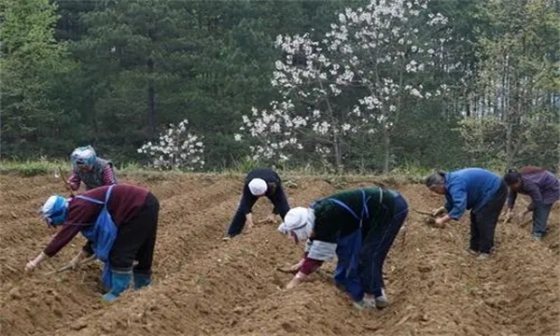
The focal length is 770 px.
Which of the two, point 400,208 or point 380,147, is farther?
point 380,147

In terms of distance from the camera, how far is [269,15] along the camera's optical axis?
34.7 metres

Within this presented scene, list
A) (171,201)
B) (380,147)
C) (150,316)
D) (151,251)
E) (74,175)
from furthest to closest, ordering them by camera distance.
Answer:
(380,147), (171,201), (74,175), (151,251), (150,316)

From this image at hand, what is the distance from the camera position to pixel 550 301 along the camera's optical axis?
6777 mm

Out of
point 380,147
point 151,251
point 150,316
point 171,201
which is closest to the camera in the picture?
point 150,316

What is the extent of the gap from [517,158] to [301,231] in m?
22.5

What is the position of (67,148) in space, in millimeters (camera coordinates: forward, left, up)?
(30766, 8445, 761)

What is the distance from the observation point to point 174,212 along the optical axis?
41.4 ft

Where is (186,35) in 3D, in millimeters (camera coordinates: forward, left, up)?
(31500, 3820, 5378)

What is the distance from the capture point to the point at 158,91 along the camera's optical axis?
3122cm

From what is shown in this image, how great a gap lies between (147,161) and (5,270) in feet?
77.2

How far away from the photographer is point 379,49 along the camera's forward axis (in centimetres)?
2969

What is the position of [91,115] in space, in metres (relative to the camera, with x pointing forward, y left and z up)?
(32.44, 7.93, 2.21)

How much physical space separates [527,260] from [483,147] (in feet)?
65.8

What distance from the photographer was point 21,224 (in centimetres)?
1069

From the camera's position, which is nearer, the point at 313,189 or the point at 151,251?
the point at 151,251

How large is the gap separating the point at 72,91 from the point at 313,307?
27075 mm

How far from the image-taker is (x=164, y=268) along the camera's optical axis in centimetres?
856

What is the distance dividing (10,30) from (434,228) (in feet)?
93.8

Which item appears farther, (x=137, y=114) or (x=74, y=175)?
(x=137, y=114)

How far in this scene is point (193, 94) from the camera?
30.5 metres

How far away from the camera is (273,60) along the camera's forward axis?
32.6 metres

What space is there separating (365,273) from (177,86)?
2515 cm
